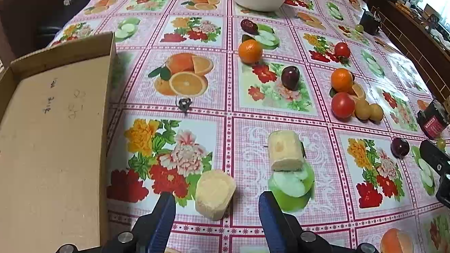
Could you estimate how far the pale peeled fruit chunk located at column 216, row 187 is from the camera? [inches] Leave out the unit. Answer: 6
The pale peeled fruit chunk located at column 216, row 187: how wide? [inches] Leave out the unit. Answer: 1
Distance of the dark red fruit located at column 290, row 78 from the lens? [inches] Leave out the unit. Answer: 10
